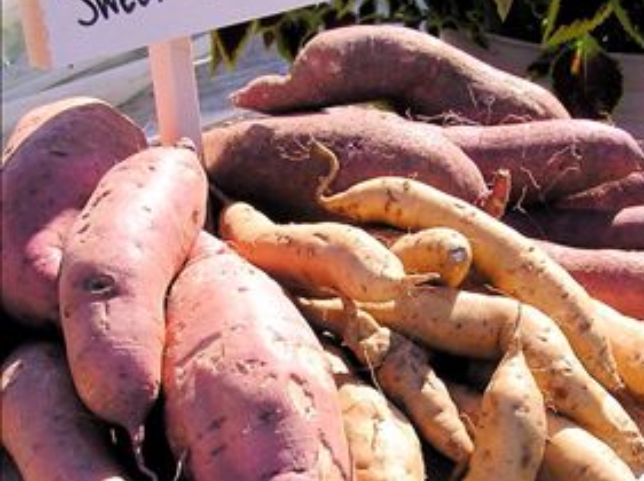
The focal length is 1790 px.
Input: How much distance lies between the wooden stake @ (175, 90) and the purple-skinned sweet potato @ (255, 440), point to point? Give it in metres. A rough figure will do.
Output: 0.30 metres.
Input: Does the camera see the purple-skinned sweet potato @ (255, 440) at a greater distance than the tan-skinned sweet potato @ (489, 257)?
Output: Nope.
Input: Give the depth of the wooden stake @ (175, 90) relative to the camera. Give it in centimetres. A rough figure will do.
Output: 112 centimetres.
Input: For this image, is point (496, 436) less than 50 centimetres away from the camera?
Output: Nope.
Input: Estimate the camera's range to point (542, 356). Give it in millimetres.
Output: 1014 millimetres.
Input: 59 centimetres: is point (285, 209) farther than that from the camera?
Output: Yep.
